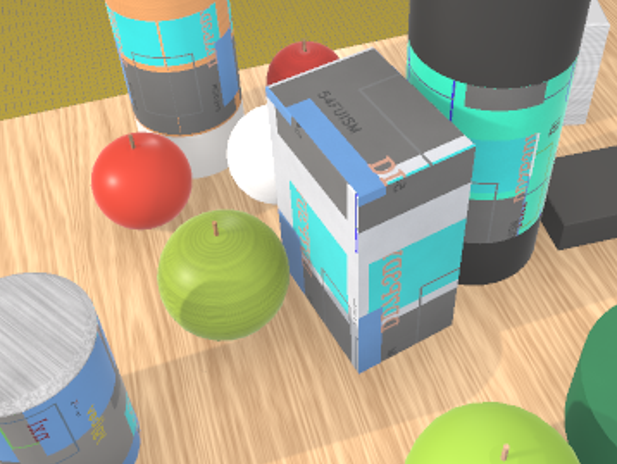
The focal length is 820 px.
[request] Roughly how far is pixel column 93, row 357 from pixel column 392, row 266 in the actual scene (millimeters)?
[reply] It comes to 147 millimeters.
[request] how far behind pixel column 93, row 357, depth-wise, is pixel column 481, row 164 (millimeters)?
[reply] 62 millimeters more distance.
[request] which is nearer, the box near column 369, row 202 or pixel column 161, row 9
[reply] Going with the box near column 369, row 202.
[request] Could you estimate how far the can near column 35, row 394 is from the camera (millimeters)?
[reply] That's 345 millimeters.
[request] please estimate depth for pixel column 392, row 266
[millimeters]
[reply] Approximately 410 millimeters.
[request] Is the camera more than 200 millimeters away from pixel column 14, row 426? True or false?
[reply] true
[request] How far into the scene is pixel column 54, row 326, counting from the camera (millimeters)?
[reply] Maybe 364 millimeters.
